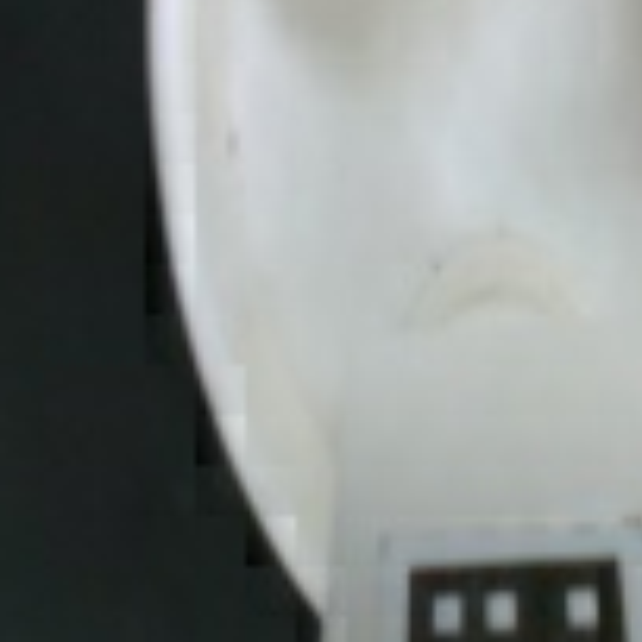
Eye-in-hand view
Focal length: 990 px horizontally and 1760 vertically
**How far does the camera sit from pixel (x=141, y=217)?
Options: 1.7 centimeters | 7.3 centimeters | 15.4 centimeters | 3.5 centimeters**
15.4 centimeters

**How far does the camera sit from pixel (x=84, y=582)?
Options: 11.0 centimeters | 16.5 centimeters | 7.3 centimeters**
16.5 centimeters

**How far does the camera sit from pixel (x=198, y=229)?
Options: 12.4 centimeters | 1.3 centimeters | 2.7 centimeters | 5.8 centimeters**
12.4 centimeters

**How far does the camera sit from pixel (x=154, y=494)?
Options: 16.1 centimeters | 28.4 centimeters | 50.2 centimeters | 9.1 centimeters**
16.1 centimeters

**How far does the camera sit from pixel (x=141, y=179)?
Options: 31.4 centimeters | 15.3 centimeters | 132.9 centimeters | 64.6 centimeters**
15.3 centimeters

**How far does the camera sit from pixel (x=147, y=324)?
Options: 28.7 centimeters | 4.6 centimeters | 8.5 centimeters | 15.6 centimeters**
15.6 centimeters

